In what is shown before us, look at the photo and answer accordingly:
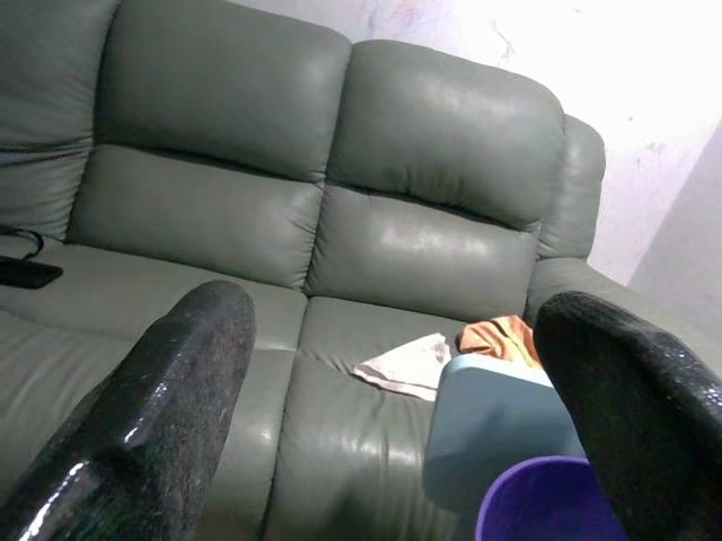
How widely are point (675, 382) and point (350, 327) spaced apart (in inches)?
31.55

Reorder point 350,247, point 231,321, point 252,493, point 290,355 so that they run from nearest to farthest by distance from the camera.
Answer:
1. point 231,321
2. point 252,493
3. point 290,355
4. point 350,247

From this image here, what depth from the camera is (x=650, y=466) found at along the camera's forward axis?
0.067 meters

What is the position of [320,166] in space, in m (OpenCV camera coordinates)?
(-0.096, -0.221, 0.982)

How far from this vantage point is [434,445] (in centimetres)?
50.8

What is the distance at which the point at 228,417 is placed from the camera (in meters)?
0.087

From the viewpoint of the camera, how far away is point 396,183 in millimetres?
990

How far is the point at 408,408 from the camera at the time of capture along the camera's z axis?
69.0cm

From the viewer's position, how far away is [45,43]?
858 mm

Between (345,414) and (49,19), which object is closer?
(345,414)

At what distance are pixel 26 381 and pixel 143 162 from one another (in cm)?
51.1

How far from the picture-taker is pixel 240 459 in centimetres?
57.8

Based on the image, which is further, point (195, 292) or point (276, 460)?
point (276, 460)

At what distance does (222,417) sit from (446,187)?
953 millimetres

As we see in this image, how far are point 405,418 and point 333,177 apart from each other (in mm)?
548

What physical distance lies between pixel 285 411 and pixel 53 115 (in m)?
0.754

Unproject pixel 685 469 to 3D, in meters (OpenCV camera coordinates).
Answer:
(0.043, 0.027, 0.060)

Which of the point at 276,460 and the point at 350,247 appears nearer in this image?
the point at 276,460

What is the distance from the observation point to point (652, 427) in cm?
6.6

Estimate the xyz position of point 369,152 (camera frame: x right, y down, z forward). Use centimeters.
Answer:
(0.8, -24.5, 96.2)

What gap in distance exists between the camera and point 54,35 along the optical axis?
0.863 meters

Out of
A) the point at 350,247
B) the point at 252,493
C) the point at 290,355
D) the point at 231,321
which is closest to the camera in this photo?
the point at 231,321

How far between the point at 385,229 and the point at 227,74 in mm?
444
